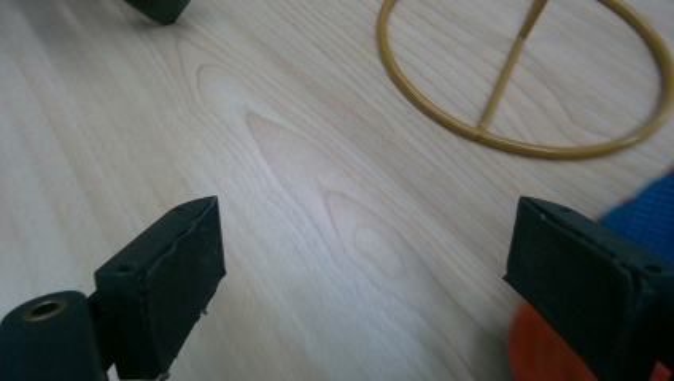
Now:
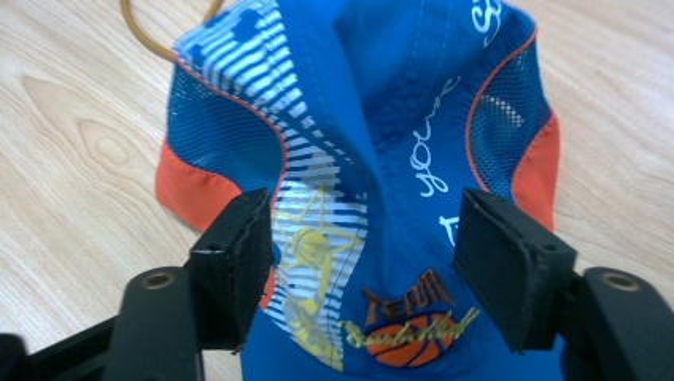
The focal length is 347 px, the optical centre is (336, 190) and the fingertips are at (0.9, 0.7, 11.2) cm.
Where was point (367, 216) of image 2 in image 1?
out of view
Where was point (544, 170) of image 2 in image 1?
out of view
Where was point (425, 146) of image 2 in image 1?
out of view
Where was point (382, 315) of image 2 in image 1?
out of view
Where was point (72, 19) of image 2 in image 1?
[313, 52]
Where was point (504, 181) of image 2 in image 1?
out of view
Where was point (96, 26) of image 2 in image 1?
[344, 66]
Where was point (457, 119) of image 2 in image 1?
out of view
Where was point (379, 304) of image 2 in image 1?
out of view
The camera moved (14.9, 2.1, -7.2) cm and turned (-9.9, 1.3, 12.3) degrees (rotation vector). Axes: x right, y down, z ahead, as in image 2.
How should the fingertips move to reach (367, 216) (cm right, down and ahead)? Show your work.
In image 1: out of view, so can't triangulate
Estimated depth ≈ 12.4 cm
Right of the camera = (x - centre x) * depth / focal length = (367 - 336) * 12.4 / 347 = 1.1 cm
Down from the camera = (y - centre y) * depth / focal length = (216 - 190) * 12.4 / 347 = 0.9 cm
Offset = (right, down, depth) - fingertips = (1.1, 0.9, 12.4) - (0.9, 0.7, 11.2) = (0.2, 0.2, 1.2) cm
Would the fingertips close on that exact spot? maybe
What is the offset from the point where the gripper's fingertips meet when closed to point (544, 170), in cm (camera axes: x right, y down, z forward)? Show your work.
In image 1: out of view, so can't triangulate
Estimated depth ≈ 17.8 cm
Right of the camera = (x - centre x) * depth / focal length = (544 - 336) * 17.8 / 347 = 10.7 cm
Down from the camera = (y - centre y) * depth / focal length = (170 - 190) * 17.8 / 347 = -1.0 cm
Offset = (right, down, depth) - fingertips = (10.7, -1.0, 17.8) - (0.9, 0.7, 11.2) = (9.8, -1.7, 6.6) cm
Would the fingertips close on that exact spot? no
